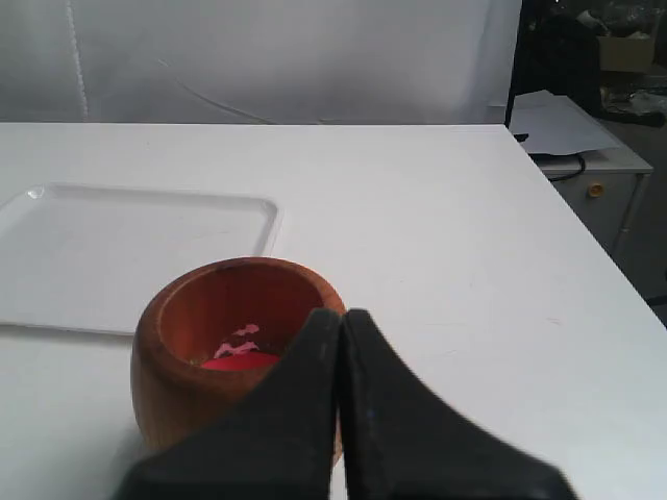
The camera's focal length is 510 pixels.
Where along the depth axis is the point at 133,281, counting from the camera? Reply in plain English. Answer: Looking through the camera, the point at 133,281 is about 414 mm away.
Where along the depth axis is the point at 664,250, counting from the camera? Reply in plain English. Answer: Looking through the camera, the point at 664,250 is about 1182 mm away.
Where along the depth axis is the point at 581,298, counting from the camera? Reply in plain English. Answer: Looking through the camera, the point at 581,298 is about 415 mm away.
Where along the depth axis is the point at 388,435, counting from the camera? Reply in plain English. Answer: Looking through the camera, the point at 388,435 is about 65 mm away.
Where along the depth axis is the point at 551,34, counting from the camera? Reply in plain English. Answer: Looking through the camera, the point at 551,34 is about 2955 mm away.
Where along the depth axis is the point at 498,309, counting from the camera? Reply in plain English. Answer: Looking through the camera, the point at 498,309 is about 401 mm away.
